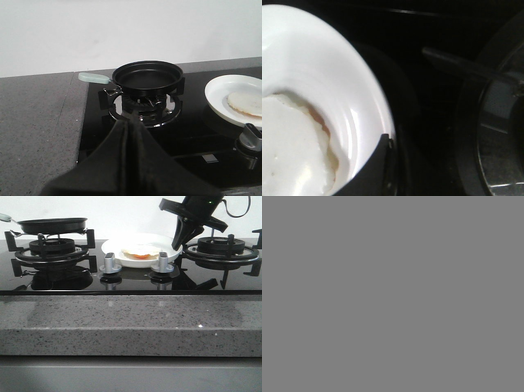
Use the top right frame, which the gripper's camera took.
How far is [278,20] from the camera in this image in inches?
5.44

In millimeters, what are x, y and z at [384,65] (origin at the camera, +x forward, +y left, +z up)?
(153, 6, 21)

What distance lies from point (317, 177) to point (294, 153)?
0.02m

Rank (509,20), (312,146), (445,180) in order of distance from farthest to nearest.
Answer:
(312,146) → (509,20) → (445,180)

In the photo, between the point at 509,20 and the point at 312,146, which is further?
the point at 312,146

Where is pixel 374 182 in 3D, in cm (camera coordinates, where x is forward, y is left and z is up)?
(6.8, 0.6, -3.0)

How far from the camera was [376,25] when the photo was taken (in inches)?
6.18

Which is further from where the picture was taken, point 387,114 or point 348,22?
point 348,22

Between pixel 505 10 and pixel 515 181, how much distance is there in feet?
0.34

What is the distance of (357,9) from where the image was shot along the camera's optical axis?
16.3 cm

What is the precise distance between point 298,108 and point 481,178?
12.9cm

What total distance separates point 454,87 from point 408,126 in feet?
0.14

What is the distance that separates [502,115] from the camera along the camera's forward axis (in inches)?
4.62

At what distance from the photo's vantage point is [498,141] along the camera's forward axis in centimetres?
11.8

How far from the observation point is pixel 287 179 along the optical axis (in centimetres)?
14.5

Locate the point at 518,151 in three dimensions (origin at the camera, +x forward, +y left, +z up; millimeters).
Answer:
(114, -71, -33)

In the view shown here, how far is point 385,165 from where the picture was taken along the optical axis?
0.08 meters

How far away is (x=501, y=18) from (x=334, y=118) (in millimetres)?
127

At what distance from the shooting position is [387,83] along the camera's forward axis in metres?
0.15

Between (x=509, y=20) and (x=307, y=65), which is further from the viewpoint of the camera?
(x=307, y=65)

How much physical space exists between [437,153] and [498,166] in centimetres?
3.6

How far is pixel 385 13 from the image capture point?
0.509ft

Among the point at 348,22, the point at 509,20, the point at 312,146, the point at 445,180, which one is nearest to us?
the point at 445,180
